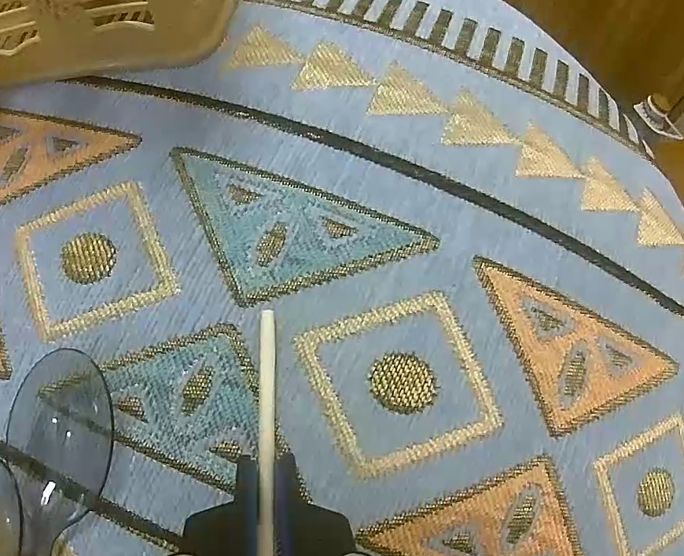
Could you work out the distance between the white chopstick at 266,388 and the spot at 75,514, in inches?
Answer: ~2.7 in.
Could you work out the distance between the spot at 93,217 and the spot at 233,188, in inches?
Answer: ~1.8 in.
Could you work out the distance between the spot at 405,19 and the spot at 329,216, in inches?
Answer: ~3.9 in.
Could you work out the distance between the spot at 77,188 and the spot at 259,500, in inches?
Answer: ~4.5 in.
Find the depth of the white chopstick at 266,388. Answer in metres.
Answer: ~0.127 m.
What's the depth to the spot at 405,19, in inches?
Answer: ~7.0 in.
